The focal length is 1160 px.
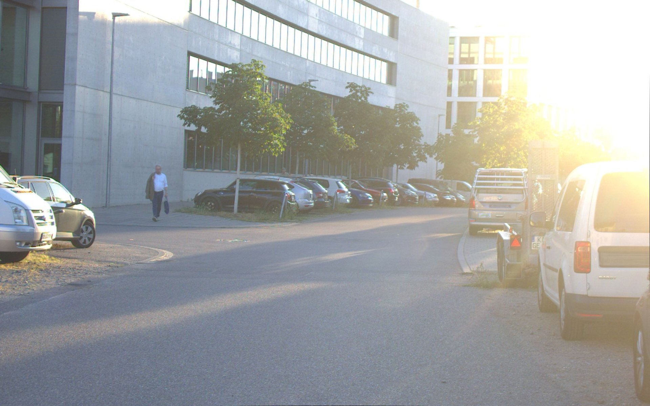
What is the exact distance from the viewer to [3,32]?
40.9 metres

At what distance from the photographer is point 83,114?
4002 cm

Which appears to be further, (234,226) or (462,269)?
(234,226)

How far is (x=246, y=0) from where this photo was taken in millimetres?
58997

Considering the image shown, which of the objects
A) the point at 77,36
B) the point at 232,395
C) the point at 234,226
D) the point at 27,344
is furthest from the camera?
the point at 77,36

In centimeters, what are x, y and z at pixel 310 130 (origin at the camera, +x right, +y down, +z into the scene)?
(-54, -297, 5050)

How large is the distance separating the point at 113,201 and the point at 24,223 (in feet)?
80.5

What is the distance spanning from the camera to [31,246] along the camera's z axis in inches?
736

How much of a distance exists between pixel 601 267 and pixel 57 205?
1131cm

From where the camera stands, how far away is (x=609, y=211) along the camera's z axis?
1123cm

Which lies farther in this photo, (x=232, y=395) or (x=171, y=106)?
(x=171, y=106)

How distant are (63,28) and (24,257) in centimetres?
2422

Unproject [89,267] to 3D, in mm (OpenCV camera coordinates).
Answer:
(-4048, 1188, 20156)

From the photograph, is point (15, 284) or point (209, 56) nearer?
point (15, 284)

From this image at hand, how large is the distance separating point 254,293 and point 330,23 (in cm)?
5637

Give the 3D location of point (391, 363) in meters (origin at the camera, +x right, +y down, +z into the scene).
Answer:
(0.60, 1.44, 10.17)

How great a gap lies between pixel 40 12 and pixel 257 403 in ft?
122

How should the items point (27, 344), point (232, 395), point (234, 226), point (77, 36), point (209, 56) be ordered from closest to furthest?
point (232, 395) → point (27, 344) → point (234, 226) → point (77, 36) → point (209, 56)

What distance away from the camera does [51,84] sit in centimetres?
4308

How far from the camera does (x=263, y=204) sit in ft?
141

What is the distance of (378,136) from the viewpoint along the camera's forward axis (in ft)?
199

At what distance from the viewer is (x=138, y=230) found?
33.2 metres

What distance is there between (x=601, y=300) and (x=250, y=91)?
3072 centimetres
